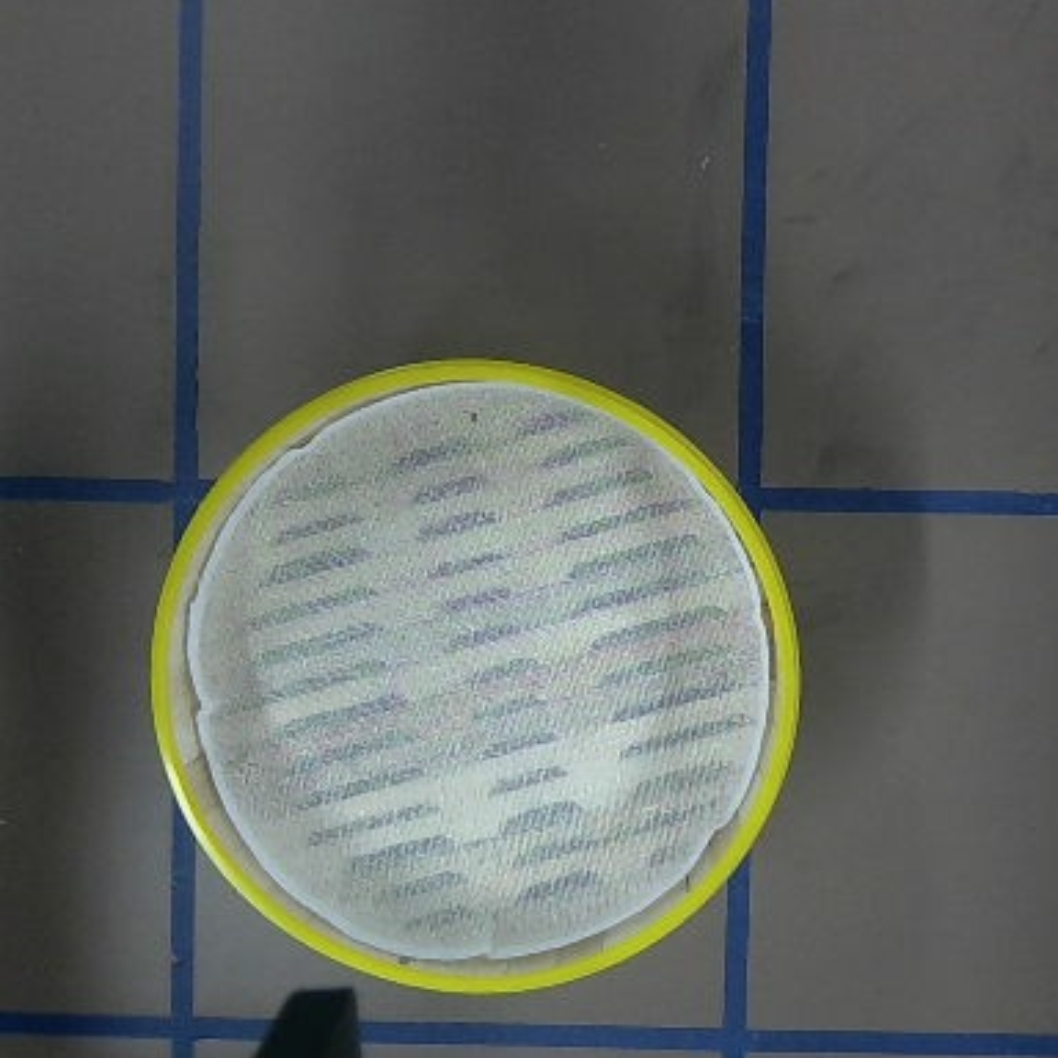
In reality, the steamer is twenty-three centimetres wide.
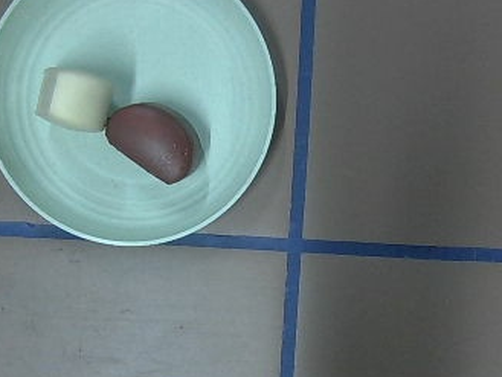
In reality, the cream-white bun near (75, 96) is four centimetres wide.
